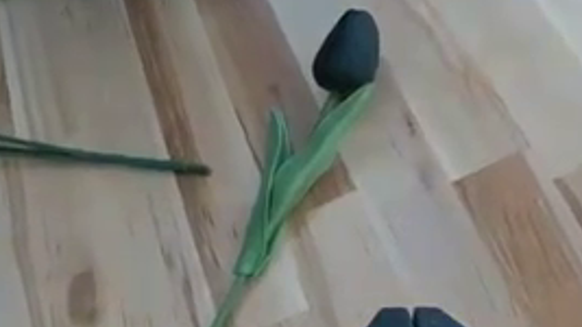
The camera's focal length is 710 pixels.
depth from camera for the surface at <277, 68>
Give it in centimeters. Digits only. 41.8
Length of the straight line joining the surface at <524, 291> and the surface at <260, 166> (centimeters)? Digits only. 15.4
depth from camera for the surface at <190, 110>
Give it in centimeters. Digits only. 42.0
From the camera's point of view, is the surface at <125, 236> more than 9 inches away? Yes
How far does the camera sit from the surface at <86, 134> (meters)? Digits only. 0.433
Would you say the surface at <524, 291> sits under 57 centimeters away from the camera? Yes
